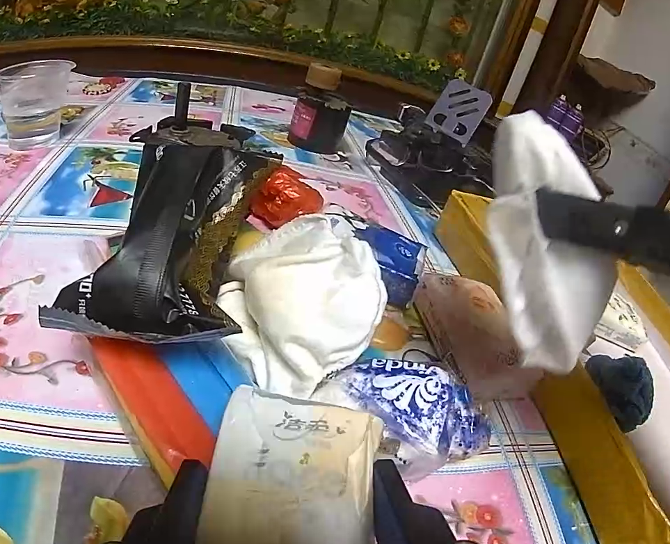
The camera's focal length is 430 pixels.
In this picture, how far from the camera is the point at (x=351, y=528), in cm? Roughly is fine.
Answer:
10 cm
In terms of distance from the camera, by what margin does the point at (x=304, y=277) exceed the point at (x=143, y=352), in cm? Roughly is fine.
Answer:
3 cm
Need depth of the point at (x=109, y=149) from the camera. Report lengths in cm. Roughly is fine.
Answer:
33 cm
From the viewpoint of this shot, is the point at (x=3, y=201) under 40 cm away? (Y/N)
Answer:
Y
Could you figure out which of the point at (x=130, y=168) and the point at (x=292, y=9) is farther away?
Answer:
the point at (x=292, y=9)
